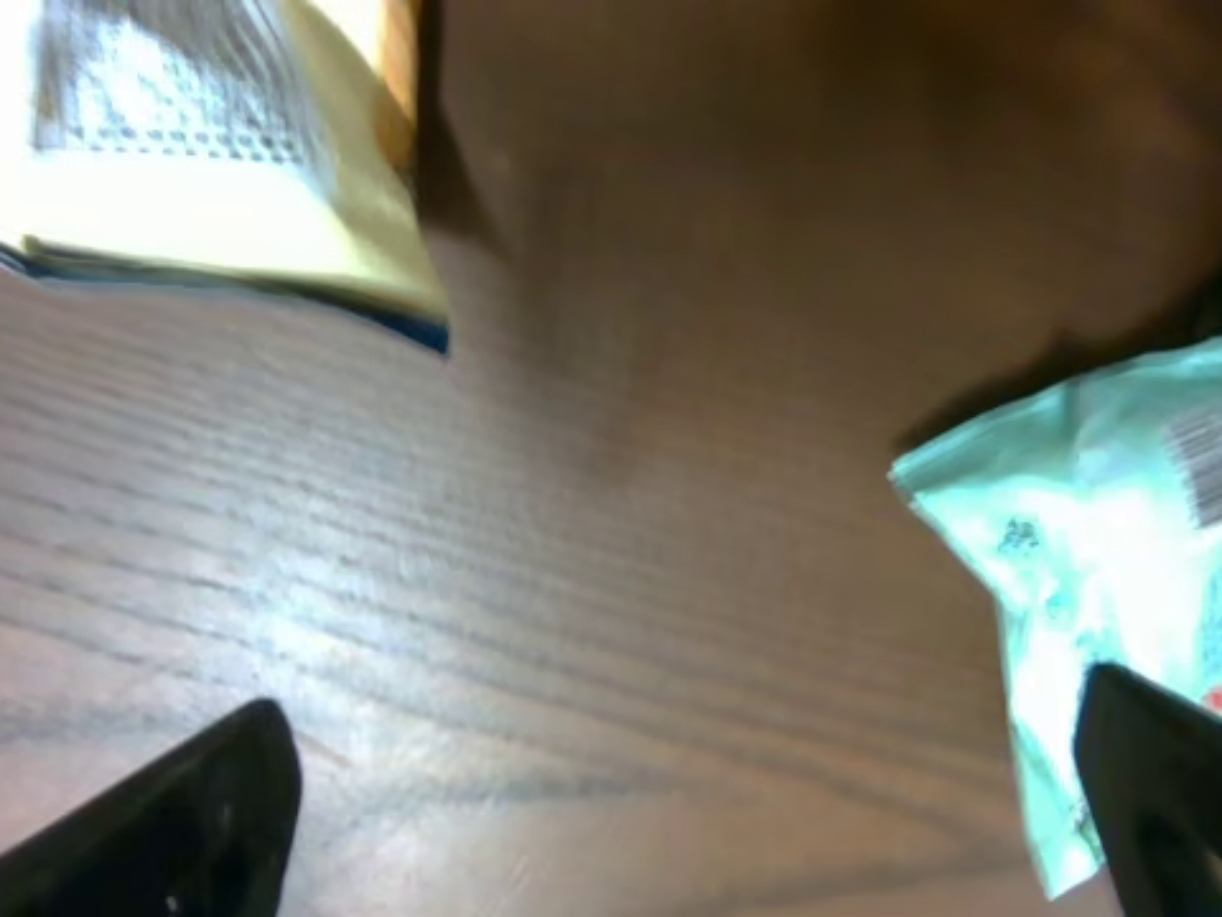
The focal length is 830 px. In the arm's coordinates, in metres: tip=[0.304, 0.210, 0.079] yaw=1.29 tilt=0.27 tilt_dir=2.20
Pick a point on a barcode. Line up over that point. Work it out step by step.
Barcode: at (1200, 434)
Spot straight below the gripper: (597, 526)
Offset right in the picture ≈ 0.126 m
Offset up in the picture ≈ 0.023 m
Picture right, in the arm's axes = (cos(yaw), sin(yaw)) = (cos(1.29), sin(1.29)) = (0.277, 0.961)
Picture up, in the arm's axes = (-sin(yaw), cos(yaw)) = (-0.961, 0.277)
Move = offset right × picture right + offset up × picture up = 0.126 × (0.277, 0.961) + 0.023 × (-0.961, 0.277) = (0.013, 0.127) m
Target = tip + move = (0.304, 0.210) + (0.013, 0.127) = (0.317, 0.337) m
Length of the move = √(0.013² + 0.127²) = 0.128 m
Lined up to begin with (within 0.02 m)? 0.128 ≥ 0.02, so no
